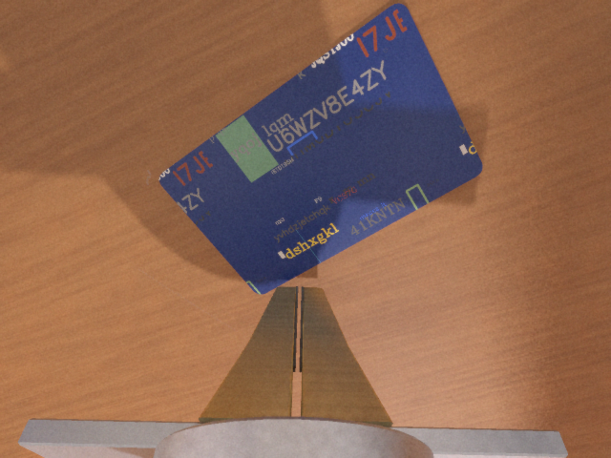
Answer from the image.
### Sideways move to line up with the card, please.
0.8 cm right, roughly.

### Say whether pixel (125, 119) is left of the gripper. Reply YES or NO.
YES.

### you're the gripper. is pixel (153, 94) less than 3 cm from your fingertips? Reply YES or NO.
NO.

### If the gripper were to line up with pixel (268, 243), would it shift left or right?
My answer: left.

